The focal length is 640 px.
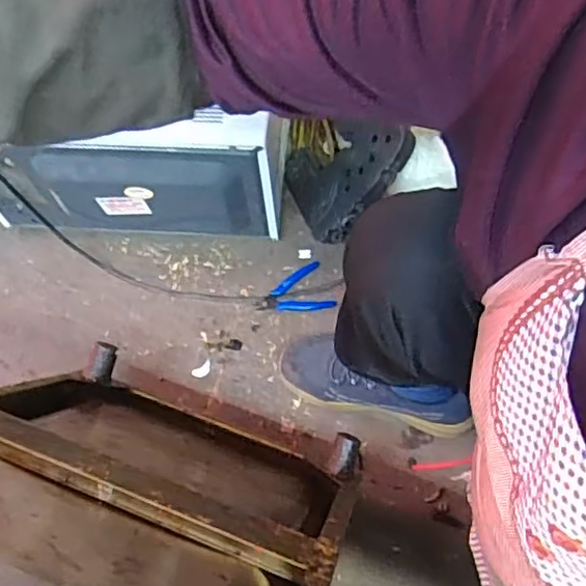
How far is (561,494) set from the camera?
0.253 metres

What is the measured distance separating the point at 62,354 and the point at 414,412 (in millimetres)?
543

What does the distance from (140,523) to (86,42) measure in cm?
37.3

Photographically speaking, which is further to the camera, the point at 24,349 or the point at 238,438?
the point at 24,349

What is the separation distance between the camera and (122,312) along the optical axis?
1014mm

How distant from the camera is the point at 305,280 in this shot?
1.015 meters

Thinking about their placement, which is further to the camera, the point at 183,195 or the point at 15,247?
the point at 15,247

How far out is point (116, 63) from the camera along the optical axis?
13.71 inches

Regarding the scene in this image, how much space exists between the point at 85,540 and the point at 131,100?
0.321m

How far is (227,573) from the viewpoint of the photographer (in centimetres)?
49.5

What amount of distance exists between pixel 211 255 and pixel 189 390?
227mm

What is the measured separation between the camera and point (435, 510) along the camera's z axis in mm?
869

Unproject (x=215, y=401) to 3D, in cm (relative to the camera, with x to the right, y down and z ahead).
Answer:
(-11.5, 16.2, 94.4)

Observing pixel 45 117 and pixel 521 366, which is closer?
pixel 521 366

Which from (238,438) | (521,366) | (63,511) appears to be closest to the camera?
(521,366)

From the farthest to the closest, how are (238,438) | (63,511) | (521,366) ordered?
1. (238,438)
2. (63,511)
3. (521,366)

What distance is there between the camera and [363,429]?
3.008 ft

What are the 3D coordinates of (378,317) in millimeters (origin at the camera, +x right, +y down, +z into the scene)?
(67, 20, 505)

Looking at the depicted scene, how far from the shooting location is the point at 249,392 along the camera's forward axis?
3.111ft

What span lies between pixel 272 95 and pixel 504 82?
0.512ft

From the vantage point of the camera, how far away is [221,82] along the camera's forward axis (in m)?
0.369

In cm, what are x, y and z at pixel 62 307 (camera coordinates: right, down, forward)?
(-36.8, 2.4, 102.2)

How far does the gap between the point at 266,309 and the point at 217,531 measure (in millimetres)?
499
